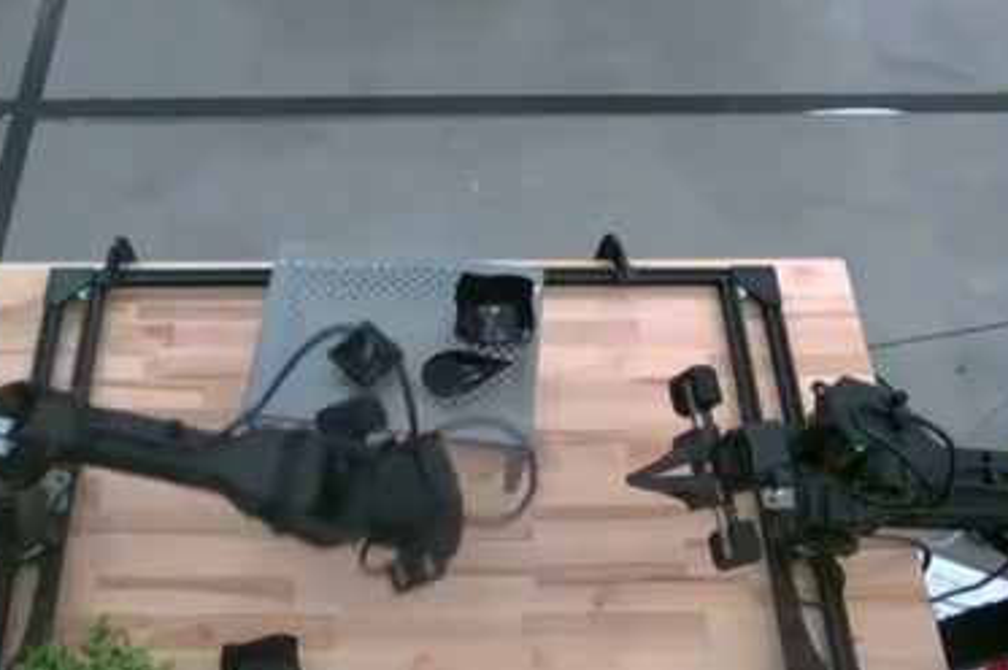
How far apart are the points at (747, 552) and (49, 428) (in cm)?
59.3
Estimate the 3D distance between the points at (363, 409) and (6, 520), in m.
0.399
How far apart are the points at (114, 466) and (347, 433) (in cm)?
22.5
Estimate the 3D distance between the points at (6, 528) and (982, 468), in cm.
95.6
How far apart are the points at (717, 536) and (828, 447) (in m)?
0.131
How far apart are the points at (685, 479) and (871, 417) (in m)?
0.162
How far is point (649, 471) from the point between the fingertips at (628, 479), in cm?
2.1
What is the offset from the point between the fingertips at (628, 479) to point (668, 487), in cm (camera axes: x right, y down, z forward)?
3.5, 0.7, -0.9
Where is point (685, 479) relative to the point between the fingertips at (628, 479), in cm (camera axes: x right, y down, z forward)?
5.0, -0.1, -0.9
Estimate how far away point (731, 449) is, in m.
0.793
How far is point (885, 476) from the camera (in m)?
0.793
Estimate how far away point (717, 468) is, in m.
0.807
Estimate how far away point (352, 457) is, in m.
0.678
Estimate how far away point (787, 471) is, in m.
0.733
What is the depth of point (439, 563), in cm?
76.7
